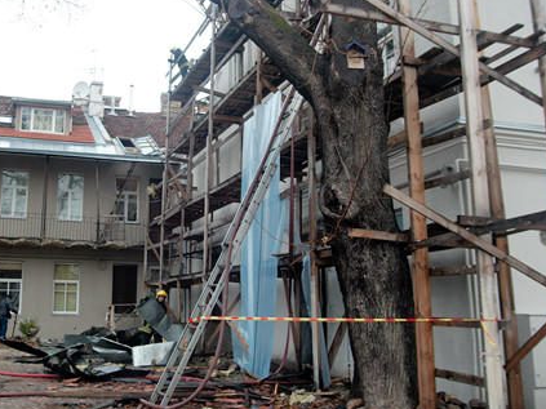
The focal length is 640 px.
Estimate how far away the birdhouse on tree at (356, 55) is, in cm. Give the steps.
Edges: (356, 42), (356, 69)
Actual size ≈ 31.0 cm
Apparent size = 69 - 42 = 27 px
Distance from the camera = focal length × actual size / apparent size = 640 × 31.0 / 27 = 734.8 cm
